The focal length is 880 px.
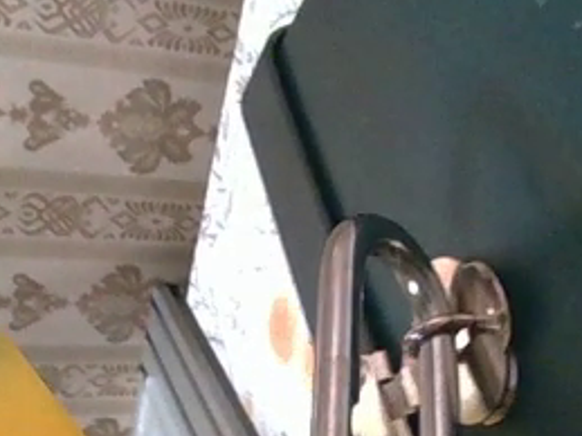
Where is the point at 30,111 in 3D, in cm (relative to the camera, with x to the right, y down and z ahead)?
(-17.0, -6.8, 59.0)

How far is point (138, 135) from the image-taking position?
624 millimetres

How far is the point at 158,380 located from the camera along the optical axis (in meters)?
0.659

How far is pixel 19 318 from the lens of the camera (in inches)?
25.55

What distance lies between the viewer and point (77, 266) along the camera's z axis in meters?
0.649

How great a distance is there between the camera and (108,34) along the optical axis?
0.589 metres

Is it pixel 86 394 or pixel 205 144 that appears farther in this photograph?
pixel 86 394

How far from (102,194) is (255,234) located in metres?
0.178

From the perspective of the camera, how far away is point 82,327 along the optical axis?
2.202 ft

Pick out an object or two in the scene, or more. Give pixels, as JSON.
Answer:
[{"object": "ring", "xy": [468, 340]}]

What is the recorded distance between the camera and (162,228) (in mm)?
662

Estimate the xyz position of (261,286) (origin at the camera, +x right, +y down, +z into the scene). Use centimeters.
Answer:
(-1.6, 3.9, 49.1)

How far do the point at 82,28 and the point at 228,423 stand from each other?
26.8 centimetres

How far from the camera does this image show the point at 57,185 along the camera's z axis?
61.7 cm

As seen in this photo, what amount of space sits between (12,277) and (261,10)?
0.897 ft

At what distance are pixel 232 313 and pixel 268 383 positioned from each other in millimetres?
66
